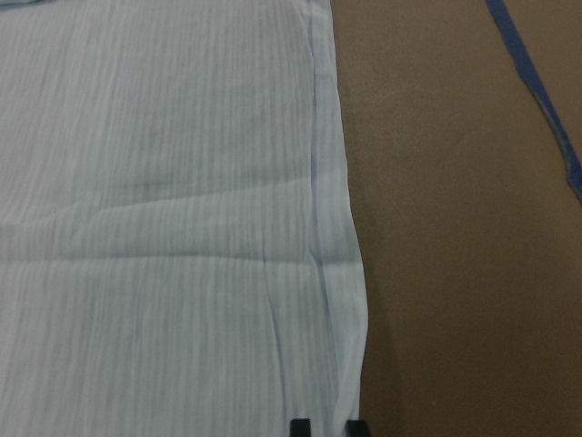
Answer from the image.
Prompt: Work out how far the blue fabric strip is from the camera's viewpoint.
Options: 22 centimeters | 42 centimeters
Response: 22 centimeters

